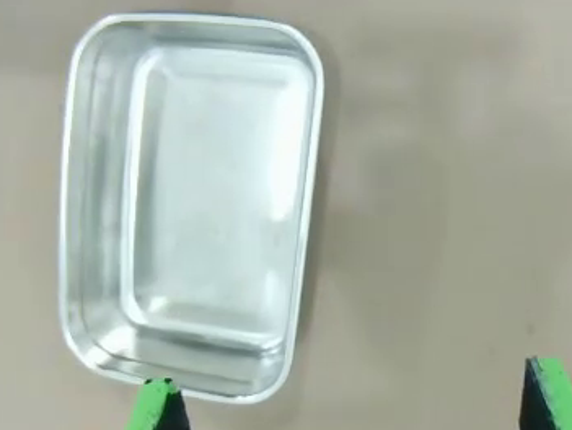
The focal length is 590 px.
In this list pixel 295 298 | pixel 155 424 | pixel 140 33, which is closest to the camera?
pixel 155 424

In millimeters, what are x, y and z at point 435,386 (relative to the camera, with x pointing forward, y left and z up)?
(316, -83, -97)

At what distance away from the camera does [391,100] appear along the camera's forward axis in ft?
1.00

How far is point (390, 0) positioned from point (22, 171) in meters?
0.25

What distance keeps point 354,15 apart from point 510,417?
0.793 feet

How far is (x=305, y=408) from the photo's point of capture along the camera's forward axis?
334 mm

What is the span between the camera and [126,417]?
0.37 m

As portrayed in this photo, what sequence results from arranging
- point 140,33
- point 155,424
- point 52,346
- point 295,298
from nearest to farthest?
1. point 155,424
2. point 295,298
3. point 140,33
4. point 52,346

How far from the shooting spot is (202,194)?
0.33 meters

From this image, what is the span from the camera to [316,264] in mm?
322

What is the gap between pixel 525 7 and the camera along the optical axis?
28.3cm

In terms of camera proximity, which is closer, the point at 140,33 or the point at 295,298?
the point at 295,298

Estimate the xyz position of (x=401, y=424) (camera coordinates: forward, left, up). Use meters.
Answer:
(0.323, -0.065, -0.121)

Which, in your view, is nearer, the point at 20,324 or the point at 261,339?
the point at 261,339

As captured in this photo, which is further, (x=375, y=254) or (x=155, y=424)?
(x=375, y=254)

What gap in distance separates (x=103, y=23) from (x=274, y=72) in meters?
0.10

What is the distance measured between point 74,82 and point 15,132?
7.9cm

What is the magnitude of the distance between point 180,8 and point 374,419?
0.26 meters

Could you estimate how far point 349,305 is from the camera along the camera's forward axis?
0.32 m

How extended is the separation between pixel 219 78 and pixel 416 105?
0.11m

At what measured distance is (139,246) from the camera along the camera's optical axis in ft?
1.14

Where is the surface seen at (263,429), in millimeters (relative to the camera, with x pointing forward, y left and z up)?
(341, 16, -128)

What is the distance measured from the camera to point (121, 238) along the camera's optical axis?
34.9 centimetres
